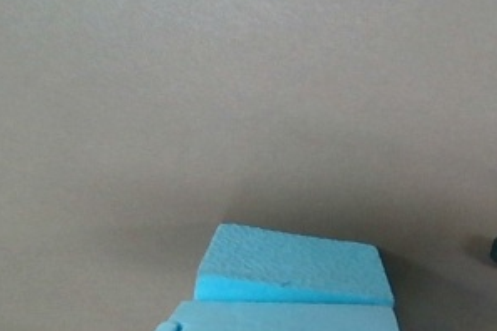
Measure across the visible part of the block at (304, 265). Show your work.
True size ≈ 5.8 cm
Opposite edges: (202, 262), (383, 268)
Size in pixels = √((383 − 202)² + (268 − 262)²) = 181 px
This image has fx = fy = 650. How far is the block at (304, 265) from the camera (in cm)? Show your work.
Depth = focal length × true size ÷ size in pixels = 650 × 5.8 ÷ 181 = 20.8 cm
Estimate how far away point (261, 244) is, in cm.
21.8
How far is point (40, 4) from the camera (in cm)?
22.2
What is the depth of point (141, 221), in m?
0.241
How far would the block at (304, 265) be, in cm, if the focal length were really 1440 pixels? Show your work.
Depth = focal length × true size ÷ size in pixels = 1440 × 5.8 ÷ 181 = 46.1 cm
